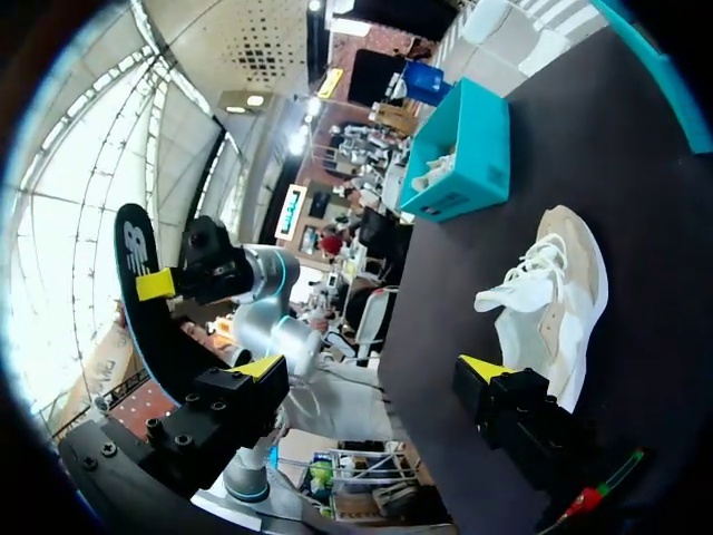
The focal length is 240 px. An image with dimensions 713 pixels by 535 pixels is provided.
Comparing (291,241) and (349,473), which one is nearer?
(349,473)

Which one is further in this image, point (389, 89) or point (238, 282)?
point (389, 89)

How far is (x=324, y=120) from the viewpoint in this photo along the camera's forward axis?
5342mm

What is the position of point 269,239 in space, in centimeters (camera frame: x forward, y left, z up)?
(683.9, 324.2, 110.4)

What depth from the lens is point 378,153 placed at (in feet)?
15.003

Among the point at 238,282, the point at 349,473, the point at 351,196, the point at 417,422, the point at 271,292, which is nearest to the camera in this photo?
the point at 238,282

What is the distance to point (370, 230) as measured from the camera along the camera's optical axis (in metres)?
1.848

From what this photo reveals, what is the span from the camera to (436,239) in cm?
73.3

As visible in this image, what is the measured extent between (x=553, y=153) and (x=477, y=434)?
528 millimetres

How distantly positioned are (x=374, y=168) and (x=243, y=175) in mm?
4037

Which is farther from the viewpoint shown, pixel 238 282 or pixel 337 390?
pixel 337 390

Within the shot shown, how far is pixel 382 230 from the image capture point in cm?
192.1

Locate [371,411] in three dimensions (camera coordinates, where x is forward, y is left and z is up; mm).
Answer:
(888, 2, -593)

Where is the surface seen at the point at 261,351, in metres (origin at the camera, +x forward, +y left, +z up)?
(0.373, 0.199, -0.139)

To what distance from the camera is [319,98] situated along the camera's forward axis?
16.028 ft

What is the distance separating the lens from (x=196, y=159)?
13.749 feet

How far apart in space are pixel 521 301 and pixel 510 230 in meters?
0.284

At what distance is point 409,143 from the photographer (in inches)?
151.17

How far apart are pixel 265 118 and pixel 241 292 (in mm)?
7019

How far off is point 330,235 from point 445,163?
4202mm

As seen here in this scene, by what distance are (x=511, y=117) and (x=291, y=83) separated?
6696 millimetres

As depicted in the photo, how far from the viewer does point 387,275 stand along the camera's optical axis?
74.96 inches

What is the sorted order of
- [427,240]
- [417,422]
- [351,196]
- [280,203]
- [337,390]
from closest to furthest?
[417,422], [427,240], [337,390], [351,196], [280,203]
